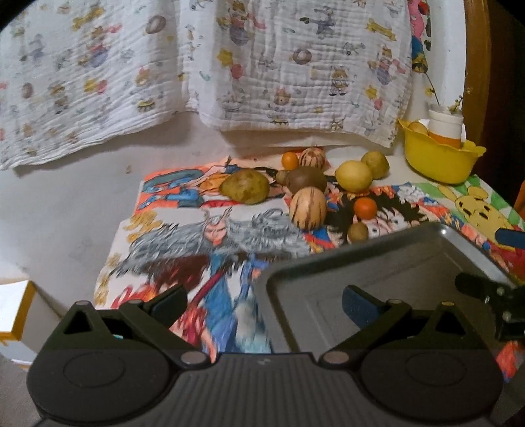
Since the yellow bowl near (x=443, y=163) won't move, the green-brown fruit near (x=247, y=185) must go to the right in the image to meet it.
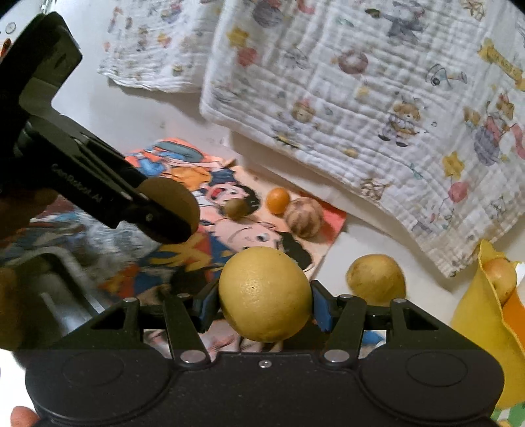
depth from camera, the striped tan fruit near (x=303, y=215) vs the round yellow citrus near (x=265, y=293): farther
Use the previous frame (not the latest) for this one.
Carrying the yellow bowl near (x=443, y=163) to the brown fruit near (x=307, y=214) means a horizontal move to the left in the frame.
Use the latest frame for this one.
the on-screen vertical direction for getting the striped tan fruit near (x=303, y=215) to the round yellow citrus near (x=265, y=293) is down
